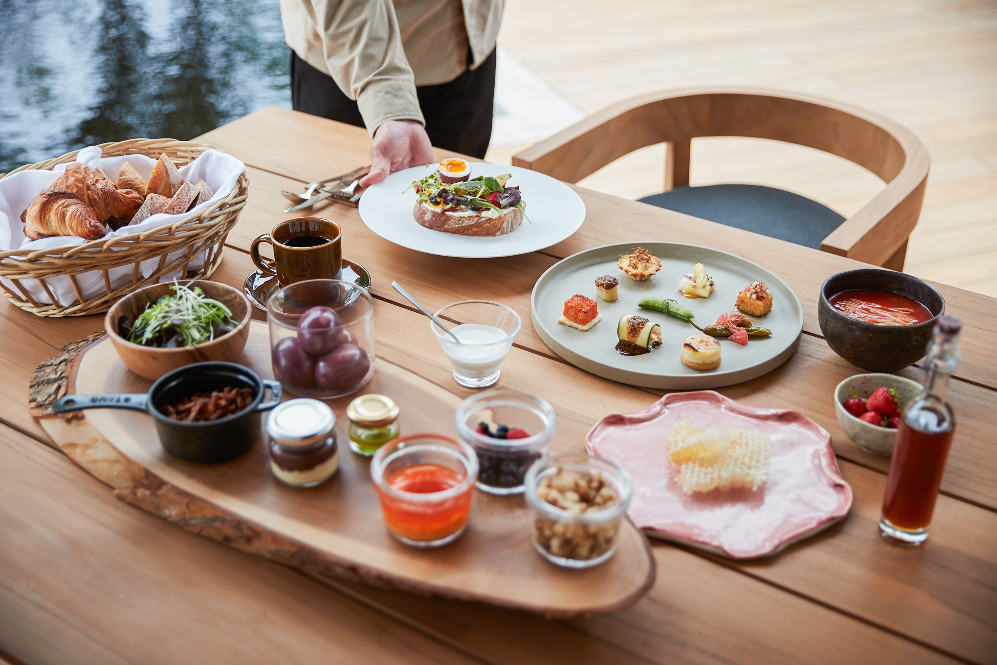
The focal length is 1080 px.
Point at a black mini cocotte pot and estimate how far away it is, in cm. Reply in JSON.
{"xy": [192, 434], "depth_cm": 90.8}
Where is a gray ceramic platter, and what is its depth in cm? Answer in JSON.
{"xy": [672, 328], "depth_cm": 116.8}
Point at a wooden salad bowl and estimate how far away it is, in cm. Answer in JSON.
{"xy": [186, 354], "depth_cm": 99.3}
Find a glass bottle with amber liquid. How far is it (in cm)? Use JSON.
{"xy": [921, 444], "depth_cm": 85.4}
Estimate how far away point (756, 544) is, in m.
0.90
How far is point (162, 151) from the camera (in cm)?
134.0
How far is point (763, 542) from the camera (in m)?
0.90
